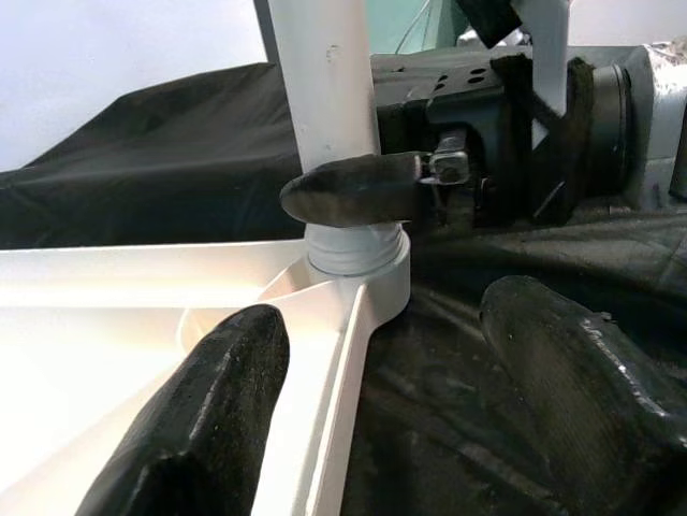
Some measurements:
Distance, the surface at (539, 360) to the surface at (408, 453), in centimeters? 12.5cm
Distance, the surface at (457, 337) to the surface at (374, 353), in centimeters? 4.5cm
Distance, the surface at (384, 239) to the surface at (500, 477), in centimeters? 11.5cm
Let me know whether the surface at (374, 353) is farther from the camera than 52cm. no
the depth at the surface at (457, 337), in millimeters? 232mm
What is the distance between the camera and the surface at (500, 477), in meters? 0.171m
